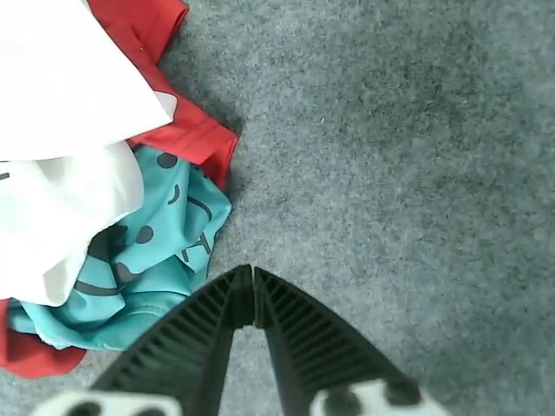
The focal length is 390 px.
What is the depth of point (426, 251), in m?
0.232
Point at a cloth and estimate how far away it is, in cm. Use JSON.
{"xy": [147, 262], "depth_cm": 18.7}
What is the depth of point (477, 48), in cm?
21.1
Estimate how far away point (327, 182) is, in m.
0.229
